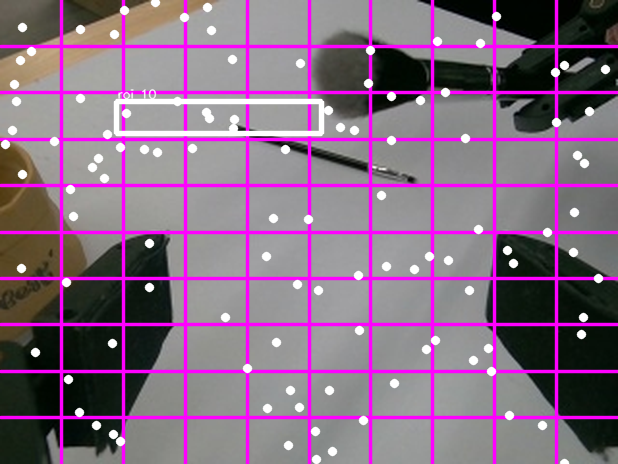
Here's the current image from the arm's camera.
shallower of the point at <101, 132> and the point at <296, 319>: the point at <296, 319>
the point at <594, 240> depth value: 29.0 centimetres
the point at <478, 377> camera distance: 22.3 centimetres
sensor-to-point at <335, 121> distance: 35.2 centimetres
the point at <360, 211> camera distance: 29.0 centimetres
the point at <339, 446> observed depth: 19.6 centimetres
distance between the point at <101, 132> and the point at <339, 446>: 28.0 centimetres
